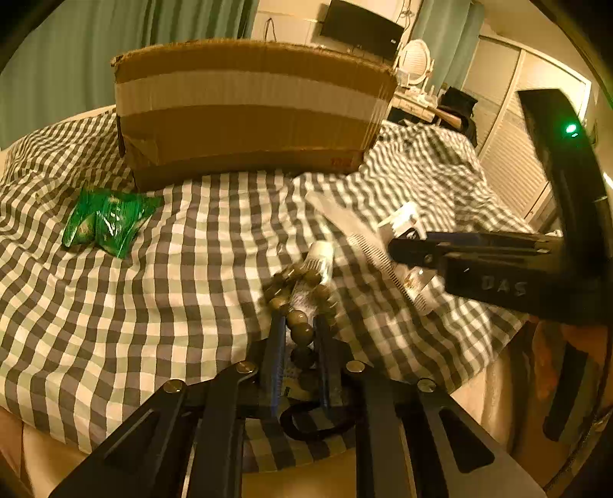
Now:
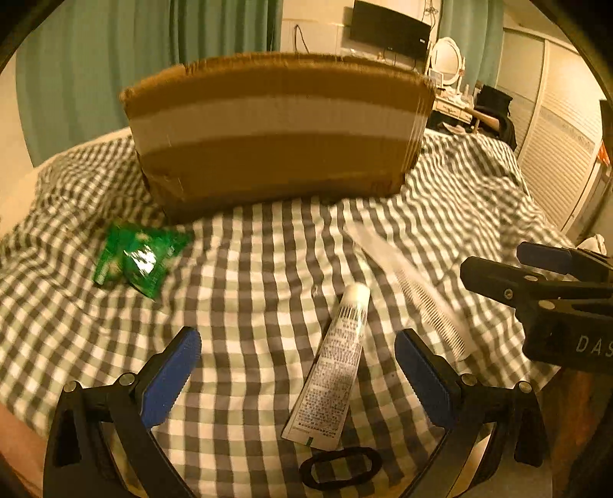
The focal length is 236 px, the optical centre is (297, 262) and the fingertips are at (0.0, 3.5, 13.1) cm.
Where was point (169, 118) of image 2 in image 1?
[153, 85]
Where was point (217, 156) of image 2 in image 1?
[194, 123]
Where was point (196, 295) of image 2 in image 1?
[166, 250]
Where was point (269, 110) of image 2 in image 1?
[245, 84]
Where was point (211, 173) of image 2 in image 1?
[185, 139]
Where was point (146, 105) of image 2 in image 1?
[135, 71]
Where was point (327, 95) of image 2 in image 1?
[298, 74]
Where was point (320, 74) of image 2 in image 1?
[296, 56]
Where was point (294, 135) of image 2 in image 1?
[266, 109]
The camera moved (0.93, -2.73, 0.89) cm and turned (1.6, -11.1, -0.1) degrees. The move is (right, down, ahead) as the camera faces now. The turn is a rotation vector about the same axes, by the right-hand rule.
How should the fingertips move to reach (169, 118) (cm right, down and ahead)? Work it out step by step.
Same point in image 1: (153, 85)
Lens distortion: too large to triangulate
Depth: about 12.6 cm
Right of the camera: about -9.1 cm
Down from the camera: about -10.2 cm
From the fingertips = (right, down, depth) - fingertips = (-9.1, -10.2, 12.6) - (0.0, 3.5, 13.1) = (-9.1, -13.7, -0.5) cm
Between the fingers? no
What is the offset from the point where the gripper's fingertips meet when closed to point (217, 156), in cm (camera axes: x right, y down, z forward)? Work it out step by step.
Same point in image 1: (194, 123)
Lens distortion: too large to triangulate
Depth: about 16.2 cm
Right of the camera: about -6.1 cm
Down from the camera: about -8.2 cm
From the fingertips = (right, down, depth) - fingertips = (-6.1, -8.2, 16.2) - (0.0, 3.5, 13.1) = (-6.1, -11.7, 3.1) cm
Between the fingers? no
